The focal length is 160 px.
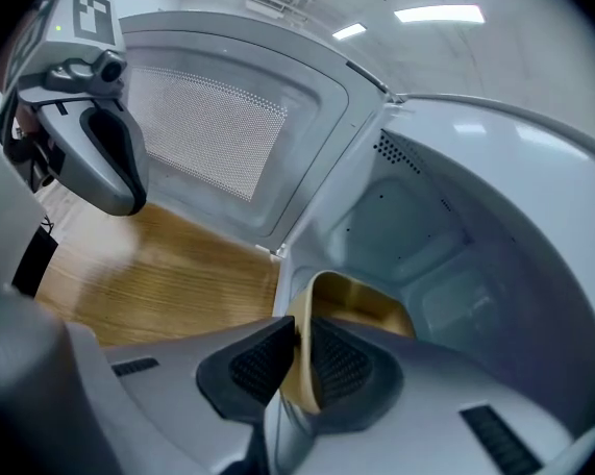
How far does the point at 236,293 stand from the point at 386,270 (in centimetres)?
24.4

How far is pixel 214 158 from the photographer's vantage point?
16.0 centimetres

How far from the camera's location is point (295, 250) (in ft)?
0.694

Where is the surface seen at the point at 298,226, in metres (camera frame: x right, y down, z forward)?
(0.001, -0.014, 0.198)

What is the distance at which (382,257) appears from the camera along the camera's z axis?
233mm

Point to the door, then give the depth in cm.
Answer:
[216, 134], 13.9 cm

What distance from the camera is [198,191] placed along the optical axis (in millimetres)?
190

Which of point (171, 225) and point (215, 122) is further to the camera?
point (171, 225)

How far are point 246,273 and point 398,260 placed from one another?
0.245 metres

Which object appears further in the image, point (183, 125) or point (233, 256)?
point (233, 256)

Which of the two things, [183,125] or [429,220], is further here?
[429,220]

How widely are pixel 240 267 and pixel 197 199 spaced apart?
0.374 ft

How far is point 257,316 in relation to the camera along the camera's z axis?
0.180 metres

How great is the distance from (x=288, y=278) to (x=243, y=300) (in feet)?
0.221

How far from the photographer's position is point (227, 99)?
0.111 meters

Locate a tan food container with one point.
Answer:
[356, 300]

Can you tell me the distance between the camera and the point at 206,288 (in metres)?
0.177

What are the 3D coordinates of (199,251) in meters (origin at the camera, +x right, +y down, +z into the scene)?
(-0.136, 0.019, 0.199)

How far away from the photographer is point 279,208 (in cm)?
18.9
